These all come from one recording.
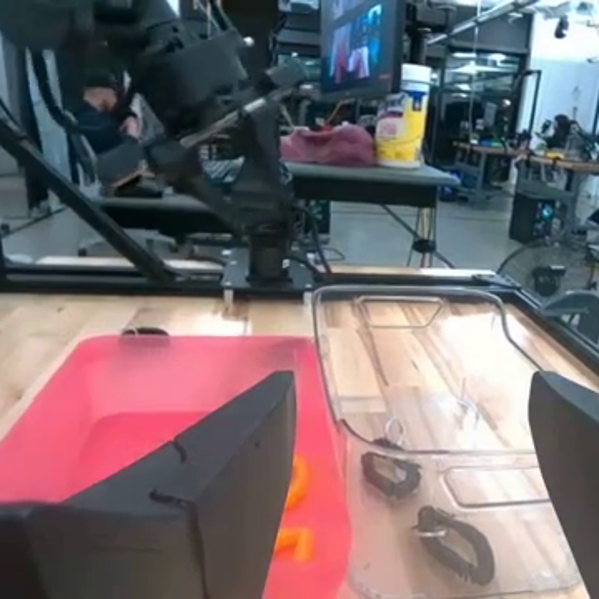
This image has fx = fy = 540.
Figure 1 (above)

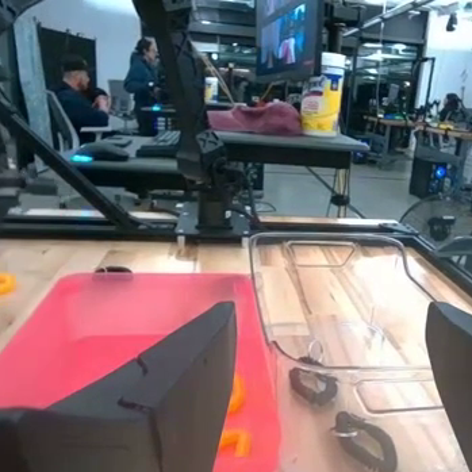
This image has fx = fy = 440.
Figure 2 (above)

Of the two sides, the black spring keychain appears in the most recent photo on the right.
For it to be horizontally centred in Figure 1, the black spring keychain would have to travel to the left.
